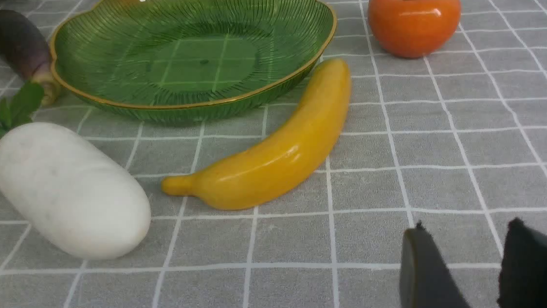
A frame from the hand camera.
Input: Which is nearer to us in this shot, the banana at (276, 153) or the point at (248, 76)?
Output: the banana at (276, 153)
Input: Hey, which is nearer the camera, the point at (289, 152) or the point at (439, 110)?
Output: the point at (289, 152)
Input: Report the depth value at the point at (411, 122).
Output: approximately 0.336 m
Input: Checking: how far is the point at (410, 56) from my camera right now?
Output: approximately 0.399 m
